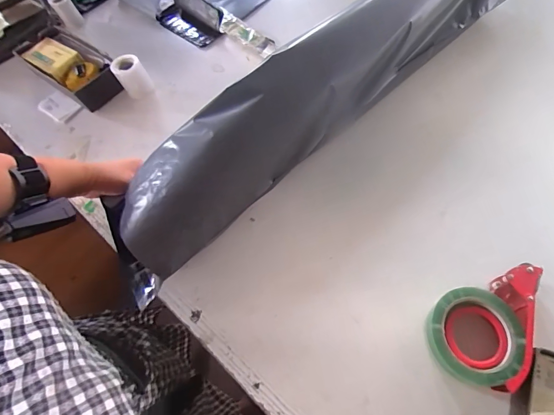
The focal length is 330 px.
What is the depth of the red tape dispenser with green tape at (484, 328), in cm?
41.3
